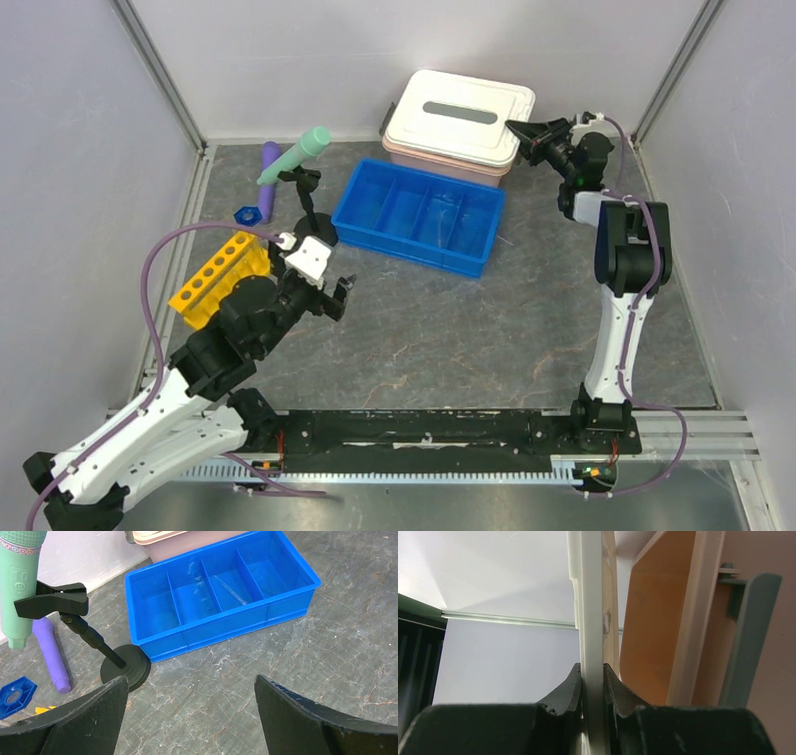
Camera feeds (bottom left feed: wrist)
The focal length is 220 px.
Operator check: the mint-green tube at column 18, row 587 left or right of TCP?
Left.
How far is the mint-green tube at column 18, row 587 from where the picture was taken? A rough figure will do. Say it as you would aloud.
Two hundred thirty-nine millimetres.
